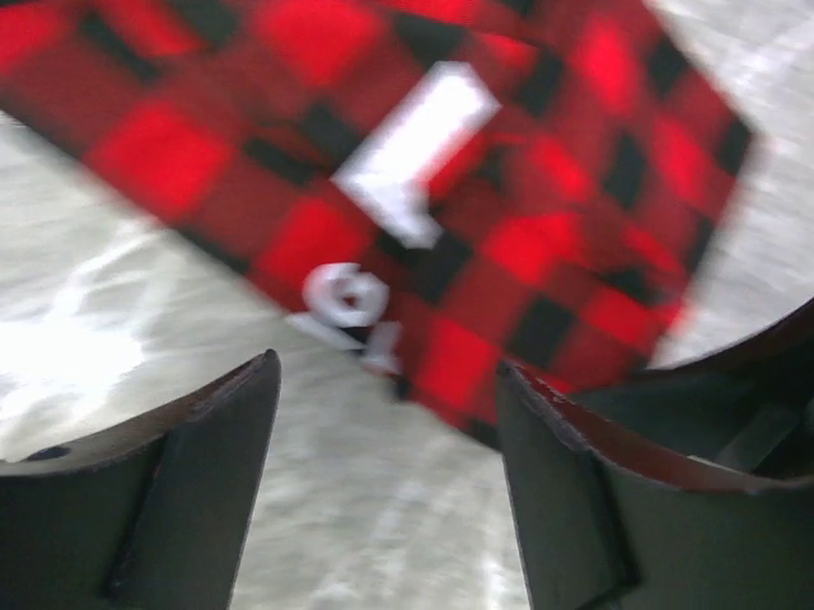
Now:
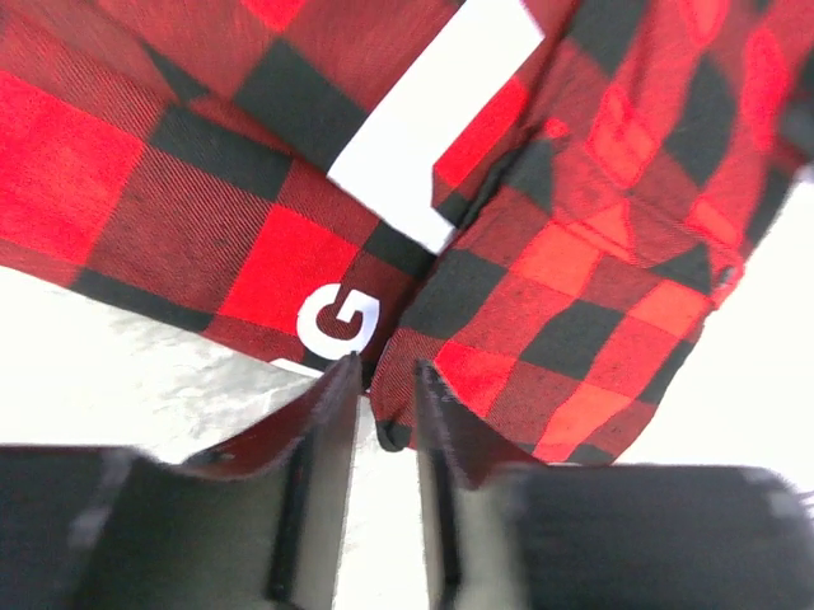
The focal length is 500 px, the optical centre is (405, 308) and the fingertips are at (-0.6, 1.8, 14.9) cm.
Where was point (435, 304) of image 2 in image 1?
[428, 292]
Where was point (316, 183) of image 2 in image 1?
[325, 186]
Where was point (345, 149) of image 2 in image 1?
[343, 163]
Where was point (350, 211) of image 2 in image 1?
[349, 209]
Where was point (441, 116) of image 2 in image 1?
[416, 147]
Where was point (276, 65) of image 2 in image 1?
[309, 110]
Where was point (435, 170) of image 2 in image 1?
[412, 184]
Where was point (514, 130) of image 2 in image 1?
[477, 162]
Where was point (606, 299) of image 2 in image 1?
[565, 296]
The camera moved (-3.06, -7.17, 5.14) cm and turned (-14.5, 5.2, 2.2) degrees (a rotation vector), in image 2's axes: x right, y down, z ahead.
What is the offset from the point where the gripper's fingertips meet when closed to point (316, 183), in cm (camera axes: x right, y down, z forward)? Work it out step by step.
In image 1: (325, 186)
Lens distortion: small
Corrected for the turn = (325, 186) rotated by (14.5, -5.2, -2.2) degrees = (259, 40)
Shift in y = 40 - 183 = -143 px
Pixels from centre = 40 - 308 = -268 px
Depth = (focal length × move down - pixels from centre × move ahead) / shift = (500 × (-7.17) - (-268) × 5.14) / (-143) = (-3585 - (-1377.52)) / (-143) = -2207.48 / (-143) = 15.4 cm
Right of the camera = (x - centre x) × depth / focal length = (316 - 405) × 15.4 / 500 = -2.7 cm
Down from the camera = (y - centre y) × depth / focal length = (183 - 308) × 15.4 / 500 = -3.9 cm
From the fingertips = (right, down, depth) - fingertips = (-2.7, -3.9, 15.4) - (-0.6, 1.8, 14.9) = (-2.1, -5.7, 0.5) cm
Between the fingers? no
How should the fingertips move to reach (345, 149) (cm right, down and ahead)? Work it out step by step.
In image 1: (343, 163)
Lens distortion: small
Corrected for the turn = (343, 163) rotated by (14.5, -5.2, -2.2) degrees = (277, 11)
Shift in y = 11 - 149 = -138 px
Pixels from centre = 11 - 308 = -297 px
Depth = (focal length × move down - pixels from centre × move ahead) / shift = (500 × (-7.17) - (-297) × 5.14) / (-138) = (-3585 - (-1526.58)) / (-138) = -2058.42 / (-138) = 14.9 cm
Right of the camera = (x - centre x) × depth / focal length = (345 - 405) × 14.9 / 500 = -1.8 cm
Down from the camera = (y - centre y) × depth / focal length = (149 - 308) × 14.9 / 500 = -4.7 cm
From the fingertips = (right, down, depth) - fingertips = (-1.8, -4.7, 14.9) - (-0.6, 1.8, 14.9) = (-1.2, -6.5, 0.0) cm
Between the fingers? no
